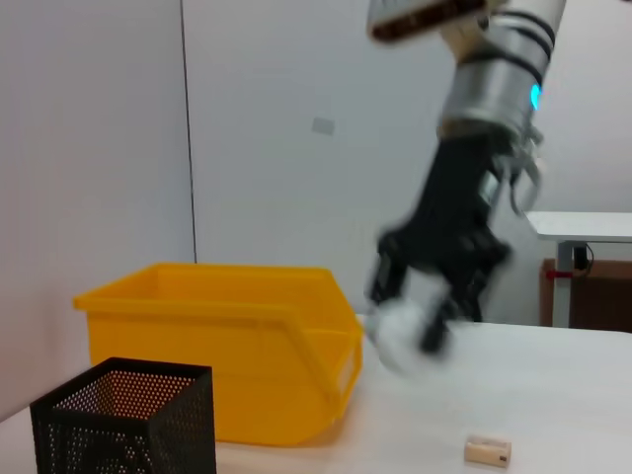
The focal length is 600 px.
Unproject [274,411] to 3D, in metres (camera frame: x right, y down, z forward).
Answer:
(-0.028, 0.136, 0.476)

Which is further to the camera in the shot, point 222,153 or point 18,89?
point 222,153

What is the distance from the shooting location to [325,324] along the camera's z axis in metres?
0.583

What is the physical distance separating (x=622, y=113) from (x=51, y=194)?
7.758 feet

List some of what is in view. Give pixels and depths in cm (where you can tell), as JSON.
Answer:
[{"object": "eraser", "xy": [489, 451], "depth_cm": 45.1}, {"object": "trash can", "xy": [228, 337], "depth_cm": 46.8}, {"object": "pen holder", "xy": [123, 416]}]

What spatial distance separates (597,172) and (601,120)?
0.203m

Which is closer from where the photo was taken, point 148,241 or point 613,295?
point 148,241

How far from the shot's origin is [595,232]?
6.142 feet

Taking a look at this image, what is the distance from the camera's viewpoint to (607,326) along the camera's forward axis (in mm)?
2232

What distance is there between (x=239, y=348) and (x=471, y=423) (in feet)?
0.697

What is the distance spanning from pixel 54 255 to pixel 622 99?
2.376m

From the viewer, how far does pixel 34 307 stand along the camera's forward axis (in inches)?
23.28

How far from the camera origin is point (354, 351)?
547mm

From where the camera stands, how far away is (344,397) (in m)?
0.482

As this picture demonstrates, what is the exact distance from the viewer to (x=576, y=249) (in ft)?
7.001

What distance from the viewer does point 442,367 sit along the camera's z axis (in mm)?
640

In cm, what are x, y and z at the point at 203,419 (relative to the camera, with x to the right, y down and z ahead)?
(-6.2, 10.5, 35.4)
